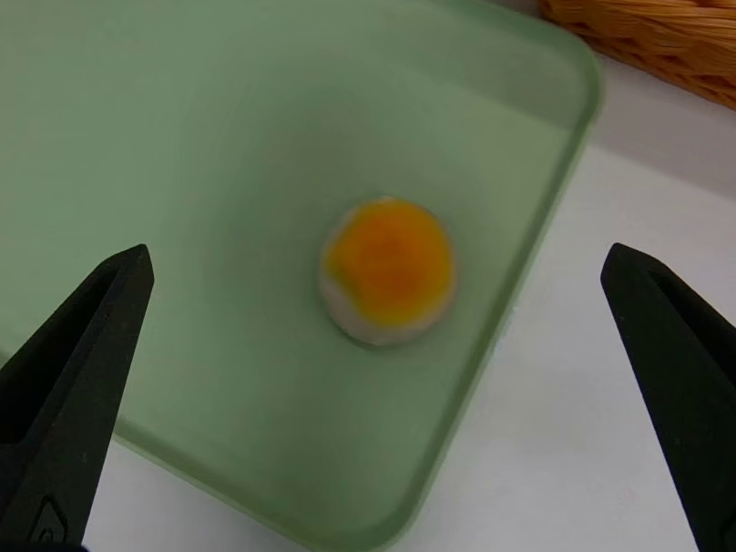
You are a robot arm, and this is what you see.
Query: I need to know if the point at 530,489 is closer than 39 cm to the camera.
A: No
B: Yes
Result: B
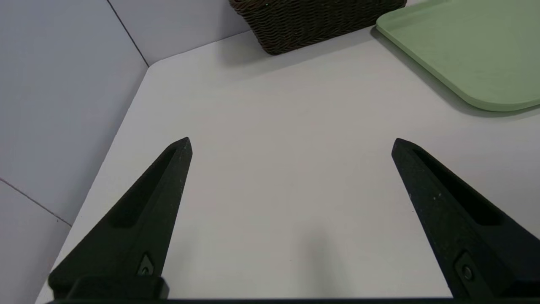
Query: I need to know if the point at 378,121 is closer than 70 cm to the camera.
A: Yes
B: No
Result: A
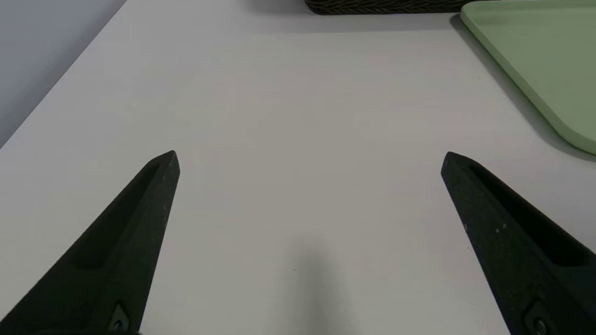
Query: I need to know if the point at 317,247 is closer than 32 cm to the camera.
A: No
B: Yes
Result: B
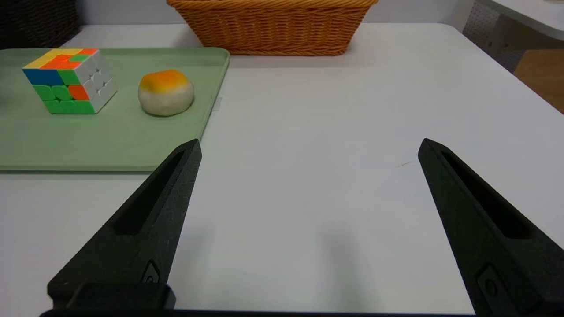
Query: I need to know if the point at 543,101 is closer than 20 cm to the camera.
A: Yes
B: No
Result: B
